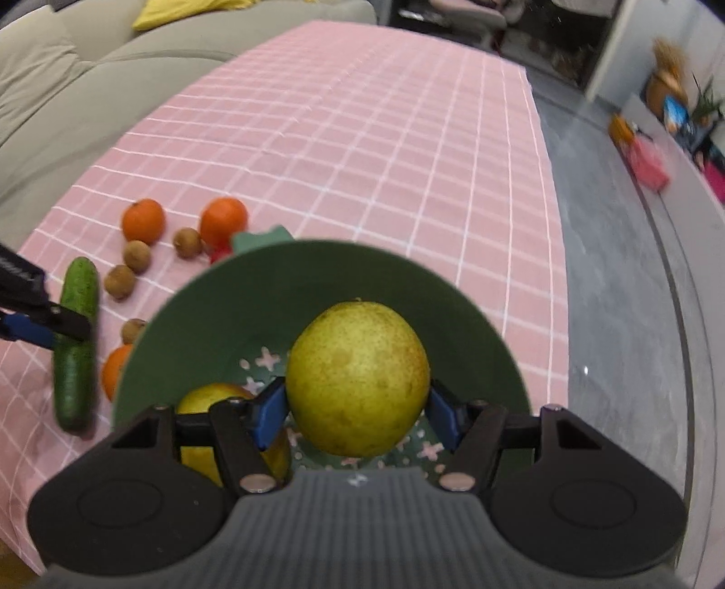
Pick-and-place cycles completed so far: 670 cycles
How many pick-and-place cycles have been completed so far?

So far, 670 cycles have been completed.

Quick check: how far is the yellow-green pear at (358, 376) from the green bowl at (317, 272)?

About 9.1 cm, straight-line.

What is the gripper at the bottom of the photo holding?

A round yellow-green fruit

please estimate depth for the green bowl at (317, 272)

About 18.4 cm from the camera.

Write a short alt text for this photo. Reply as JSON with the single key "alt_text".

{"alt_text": "A robot gripper holds a round yellow-green fruit over a green bowl on a table with a pink checked cloth."}

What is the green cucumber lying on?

The pink checked tablecloth

